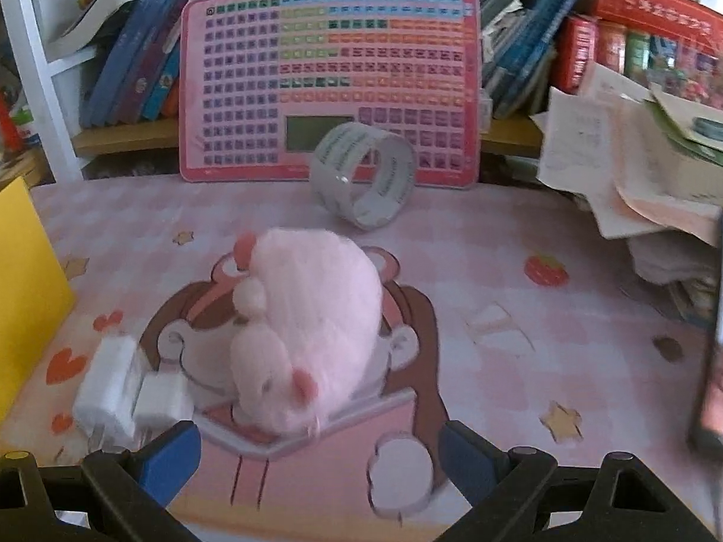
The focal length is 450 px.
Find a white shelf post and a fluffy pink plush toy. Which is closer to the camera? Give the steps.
White shelf post: pixel (35, 57), depth ≈ 40.3 cm
Fluffy pink plush toy: pixel (308, 330), depth ≈ 20.3 cm
Comparison: 20.3 < 40.3
Closer: fluffy pink plush toy
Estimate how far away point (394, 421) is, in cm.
23.0
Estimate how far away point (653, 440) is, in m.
0.20
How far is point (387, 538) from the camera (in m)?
0.18
